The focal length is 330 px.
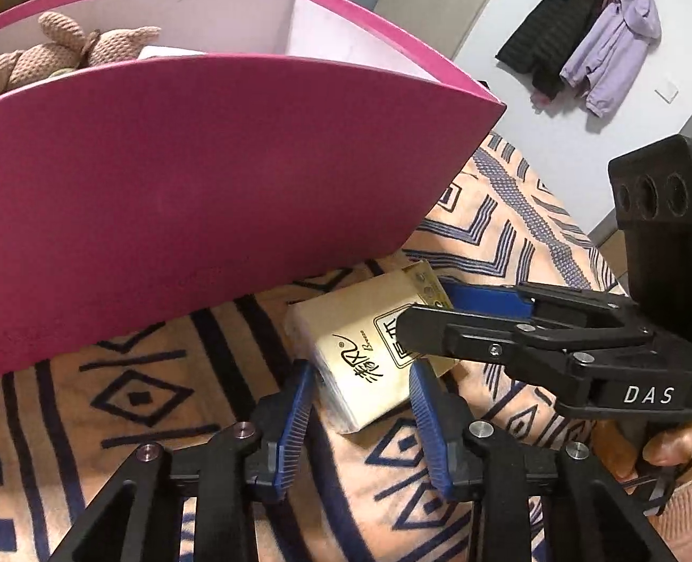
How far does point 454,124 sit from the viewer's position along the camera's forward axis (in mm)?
110

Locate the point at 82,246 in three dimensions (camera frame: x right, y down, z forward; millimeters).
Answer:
(-71, -10, 67)

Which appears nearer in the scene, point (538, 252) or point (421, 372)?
point (421, 372)

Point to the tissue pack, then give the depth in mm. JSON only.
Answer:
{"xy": [366, 351], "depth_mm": 117}

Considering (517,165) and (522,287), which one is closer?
(522,287)

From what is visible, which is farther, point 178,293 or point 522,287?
point 522,287

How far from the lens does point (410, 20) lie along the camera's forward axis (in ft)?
5.006

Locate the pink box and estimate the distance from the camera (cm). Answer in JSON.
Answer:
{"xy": [174, 207], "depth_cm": 7.8}

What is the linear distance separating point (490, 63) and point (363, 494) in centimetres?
178.2

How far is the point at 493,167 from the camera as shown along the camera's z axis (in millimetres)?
324

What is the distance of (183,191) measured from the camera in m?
0.076

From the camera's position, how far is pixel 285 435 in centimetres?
7.7

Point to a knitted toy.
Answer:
(42, 53)

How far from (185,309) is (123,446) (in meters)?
0.062

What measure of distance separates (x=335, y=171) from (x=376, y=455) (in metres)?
0.111

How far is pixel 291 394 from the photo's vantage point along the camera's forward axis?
0.313ft

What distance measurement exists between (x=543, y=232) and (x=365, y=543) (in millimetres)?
319

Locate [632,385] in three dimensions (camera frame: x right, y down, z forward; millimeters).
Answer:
(91, 34, 71)

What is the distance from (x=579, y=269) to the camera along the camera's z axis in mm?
285

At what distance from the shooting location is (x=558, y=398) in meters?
0.081
